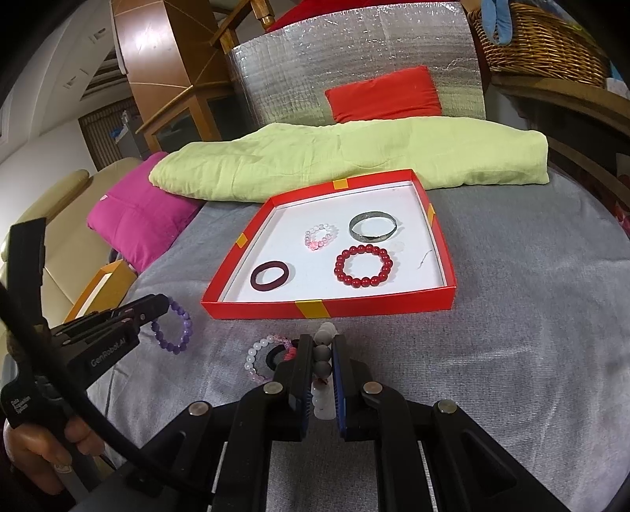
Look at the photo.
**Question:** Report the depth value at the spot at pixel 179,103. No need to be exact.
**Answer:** Around 68 centimetres

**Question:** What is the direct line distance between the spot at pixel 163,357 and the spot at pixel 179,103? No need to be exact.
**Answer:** Around 100 centimetres

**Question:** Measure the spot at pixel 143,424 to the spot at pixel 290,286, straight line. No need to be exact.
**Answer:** Around 24 centimetres

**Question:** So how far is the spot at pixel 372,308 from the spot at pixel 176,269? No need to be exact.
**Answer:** Around 38 centimetres

